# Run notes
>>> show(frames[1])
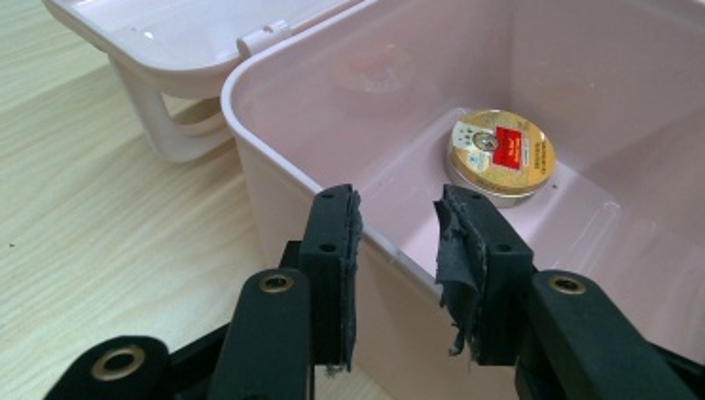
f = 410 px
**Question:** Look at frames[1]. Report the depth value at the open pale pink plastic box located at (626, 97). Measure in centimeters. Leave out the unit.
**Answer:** 24.0

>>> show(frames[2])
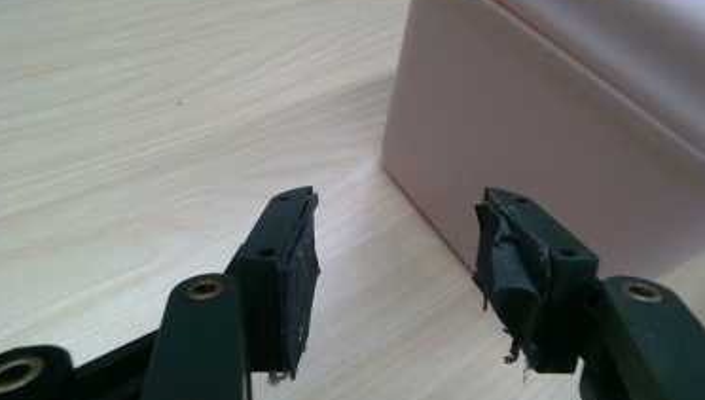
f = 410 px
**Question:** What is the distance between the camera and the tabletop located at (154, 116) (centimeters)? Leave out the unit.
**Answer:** 26.6

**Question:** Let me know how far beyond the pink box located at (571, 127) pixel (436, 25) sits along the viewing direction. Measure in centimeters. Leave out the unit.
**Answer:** 3.6

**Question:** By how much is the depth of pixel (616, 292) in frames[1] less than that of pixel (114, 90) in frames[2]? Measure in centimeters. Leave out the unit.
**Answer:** 3.8

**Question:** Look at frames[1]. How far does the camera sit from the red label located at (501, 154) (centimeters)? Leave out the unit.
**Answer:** 26.5

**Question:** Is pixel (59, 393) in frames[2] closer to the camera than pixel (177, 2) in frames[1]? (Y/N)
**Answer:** Y.

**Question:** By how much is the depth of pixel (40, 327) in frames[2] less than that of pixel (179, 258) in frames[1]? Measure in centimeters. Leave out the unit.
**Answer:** 5.4

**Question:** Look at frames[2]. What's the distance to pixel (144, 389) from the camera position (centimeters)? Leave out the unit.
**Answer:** 5.2

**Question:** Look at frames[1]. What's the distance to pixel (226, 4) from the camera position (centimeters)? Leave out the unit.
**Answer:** 23.9

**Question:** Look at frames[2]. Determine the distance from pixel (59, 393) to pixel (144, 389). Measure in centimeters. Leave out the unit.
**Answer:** 1.4

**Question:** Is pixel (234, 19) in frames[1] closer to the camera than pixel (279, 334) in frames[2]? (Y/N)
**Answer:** N.

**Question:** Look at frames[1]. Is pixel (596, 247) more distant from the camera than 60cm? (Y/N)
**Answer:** N.

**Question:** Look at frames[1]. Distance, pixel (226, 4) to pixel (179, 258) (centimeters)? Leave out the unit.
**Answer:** 14.9

